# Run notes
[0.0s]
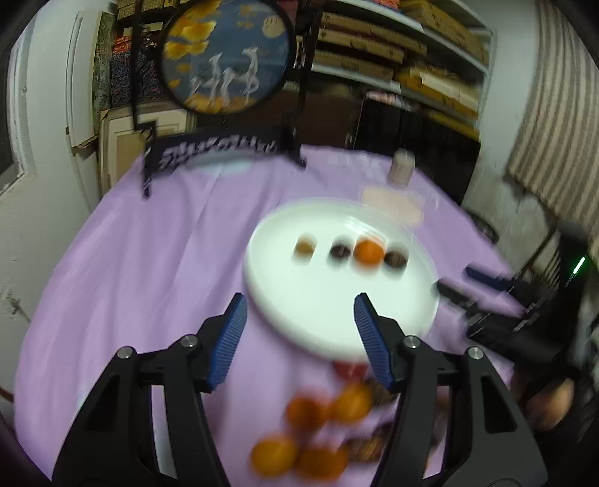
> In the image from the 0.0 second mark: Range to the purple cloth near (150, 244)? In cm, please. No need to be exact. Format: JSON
{"answer_cm": 29}
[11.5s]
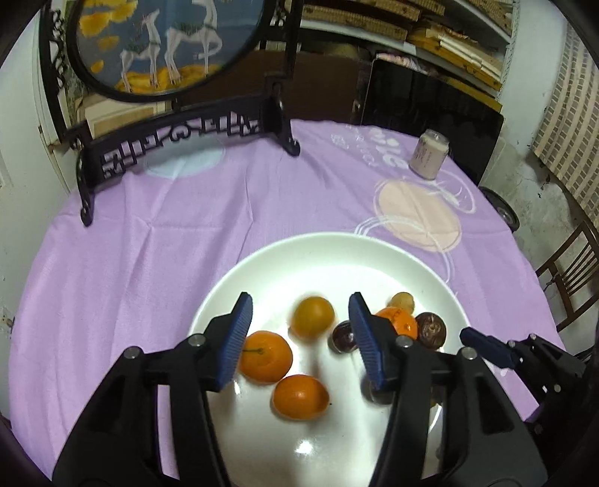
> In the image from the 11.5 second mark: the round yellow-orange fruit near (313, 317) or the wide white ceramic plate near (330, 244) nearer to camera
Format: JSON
{"answer": "round yellow-orange fruit"}
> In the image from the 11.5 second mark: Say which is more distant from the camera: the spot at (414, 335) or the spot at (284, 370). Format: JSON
{"answer": "spot at (414, 335)"}
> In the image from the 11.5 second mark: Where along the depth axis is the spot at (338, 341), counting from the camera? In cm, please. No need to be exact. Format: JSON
{"answer_cm": 17}
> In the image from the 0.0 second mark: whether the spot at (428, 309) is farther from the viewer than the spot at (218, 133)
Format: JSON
{"answer": false}
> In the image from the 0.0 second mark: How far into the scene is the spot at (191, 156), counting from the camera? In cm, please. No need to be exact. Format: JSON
{"answer_cm": 46}
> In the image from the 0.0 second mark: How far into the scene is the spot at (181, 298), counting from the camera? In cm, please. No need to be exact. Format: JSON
{"answer_cm": 23}
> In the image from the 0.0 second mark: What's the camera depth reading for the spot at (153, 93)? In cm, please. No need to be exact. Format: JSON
{"answer_cm": 93}
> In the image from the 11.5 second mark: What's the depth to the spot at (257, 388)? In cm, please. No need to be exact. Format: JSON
{"answer_cm": 15}
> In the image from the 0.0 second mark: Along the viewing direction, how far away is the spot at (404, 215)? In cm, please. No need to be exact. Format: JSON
{"answer_cm": 46}
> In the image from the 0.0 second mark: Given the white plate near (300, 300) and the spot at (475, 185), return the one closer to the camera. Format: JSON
{"answer": "white plate near (300, 300)"}
